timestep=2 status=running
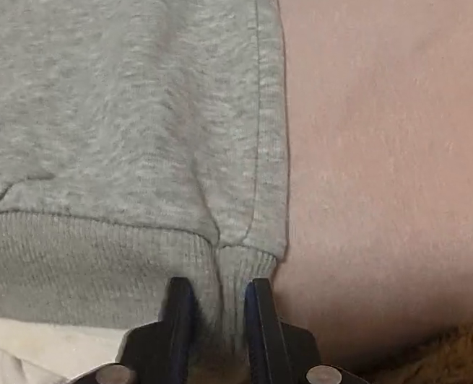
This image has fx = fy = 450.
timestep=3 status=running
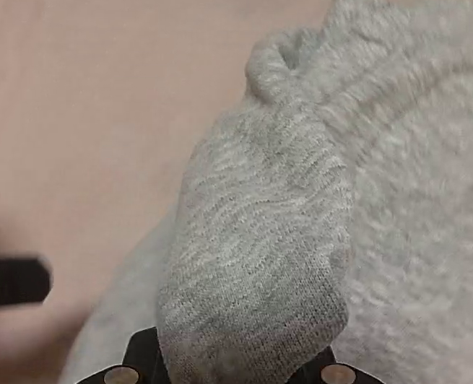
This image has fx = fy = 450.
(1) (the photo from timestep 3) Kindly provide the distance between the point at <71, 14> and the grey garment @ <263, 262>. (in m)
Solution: 0.343
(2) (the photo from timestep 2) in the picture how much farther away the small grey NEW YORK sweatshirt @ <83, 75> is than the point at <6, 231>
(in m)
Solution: 0.029
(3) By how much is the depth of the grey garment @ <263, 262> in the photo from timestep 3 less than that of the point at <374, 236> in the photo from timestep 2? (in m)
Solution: 0.031
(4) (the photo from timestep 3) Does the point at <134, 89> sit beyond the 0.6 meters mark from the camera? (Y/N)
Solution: N
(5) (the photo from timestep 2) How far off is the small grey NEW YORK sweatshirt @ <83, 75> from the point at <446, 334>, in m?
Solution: 0.144
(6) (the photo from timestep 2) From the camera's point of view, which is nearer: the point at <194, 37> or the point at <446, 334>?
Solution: point at <446, 334>
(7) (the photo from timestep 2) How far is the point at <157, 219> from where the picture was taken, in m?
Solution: 0.117
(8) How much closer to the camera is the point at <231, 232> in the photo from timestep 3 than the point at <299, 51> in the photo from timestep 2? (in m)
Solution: 0.056
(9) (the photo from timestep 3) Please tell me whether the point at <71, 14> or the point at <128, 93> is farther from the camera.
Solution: point at <71, 14>
